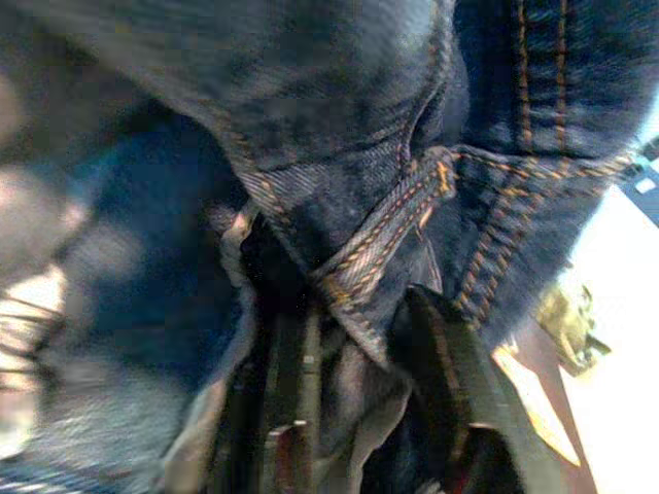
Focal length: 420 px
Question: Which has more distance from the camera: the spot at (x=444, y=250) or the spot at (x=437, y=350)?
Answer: spot at (x=444, y=250)

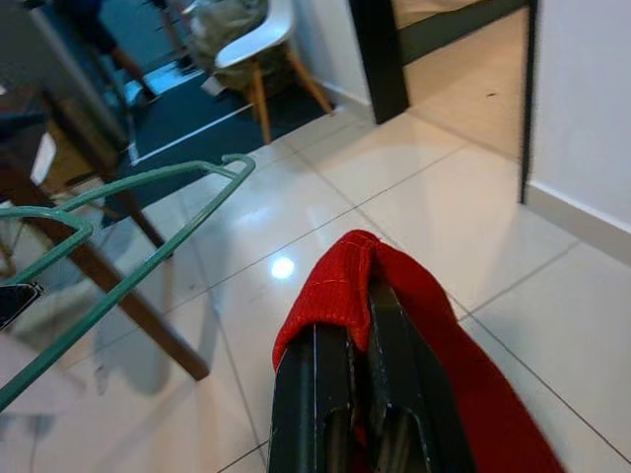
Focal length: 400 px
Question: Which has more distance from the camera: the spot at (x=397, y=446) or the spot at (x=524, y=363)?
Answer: spot at (x=524, y=363)

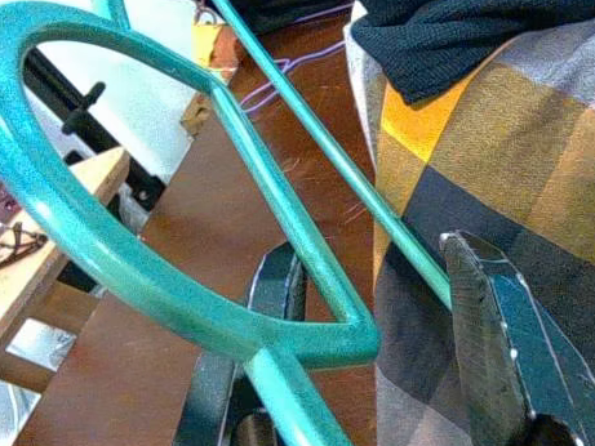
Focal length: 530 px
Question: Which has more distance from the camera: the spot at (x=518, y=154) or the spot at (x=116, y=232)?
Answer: spot at (x=518, y=154)

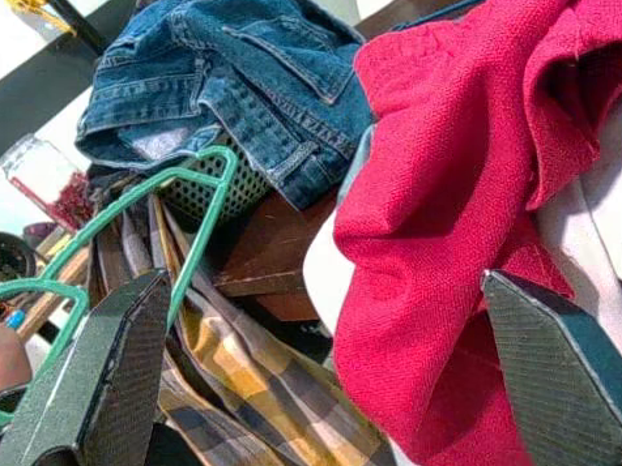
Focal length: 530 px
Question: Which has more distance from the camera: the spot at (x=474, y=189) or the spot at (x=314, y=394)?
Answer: spot at (x=314, y=394)

